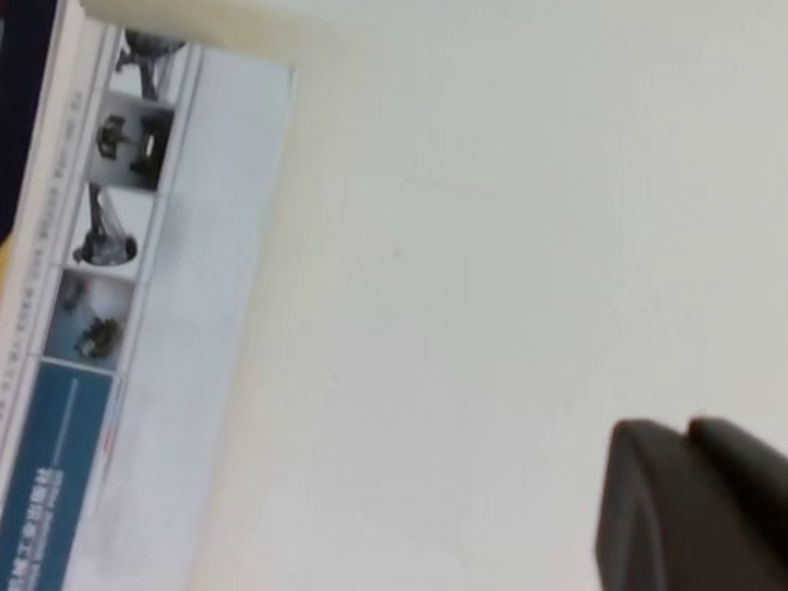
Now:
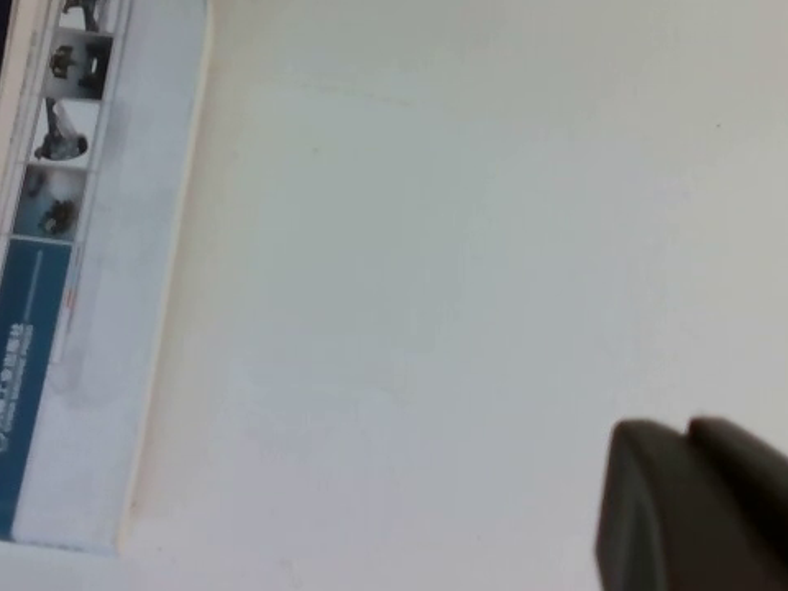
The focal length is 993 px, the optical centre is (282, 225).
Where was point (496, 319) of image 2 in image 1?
[591, 473]
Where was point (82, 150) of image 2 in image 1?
[131, 255]
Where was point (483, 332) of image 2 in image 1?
[575, 487]
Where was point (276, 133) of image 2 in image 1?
[354, 225]
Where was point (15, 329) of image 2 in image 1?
[42, 474]
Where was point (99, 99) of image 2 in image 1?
[154, 190]
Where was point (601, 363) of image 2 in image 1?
hidden
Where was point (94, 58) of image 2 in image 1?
[150, 135]
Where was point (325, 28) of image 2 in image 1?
[422, 95]
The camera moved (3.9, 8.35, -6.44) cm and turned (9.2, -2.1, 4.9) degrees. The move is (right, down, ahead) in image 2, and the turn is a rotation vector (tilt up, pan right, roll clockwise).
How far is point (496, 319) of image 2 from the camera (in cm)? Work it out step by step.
Match in image 1: (591, 473)
Lens distortion: small
Corrected for the turn = (591, 473) rotated by (-9.2, 2.1, -4.9) degrees = (678, 624)
Parallax in y = 624 - 319 = 305 px
Pixels from centre = 624 - 225 = 399 px
Depth = (focal length * move down - pixels from centre * move ahead) / parallax = (993 * 8.35 - 399 * (-6.44)) / 305 = (8291.55 - (-2569.56)) / 305 = 10861.11 / 305 = 35.6 cm
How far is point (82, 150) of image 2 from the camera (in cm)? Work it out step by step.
Match in image 1: (131, 255)
Lens distortion: small
Corrected for the turn = (131, 255) rotated by (-9.2, 2.1, -4.9) degrees = (176, 428)
Parallax in y = 428 - 150 = 278 px
Pixels from centre = 428 - 225 = 203 px
Depth = (focal length * move down - pixels from centre * move ahead) / parallax = (993 * 8.35 - 203 * (-6.44)) / 278 = (8291.55 - (-1307.32)) / 278 = 9598.87 / 278 = 34.5 cm
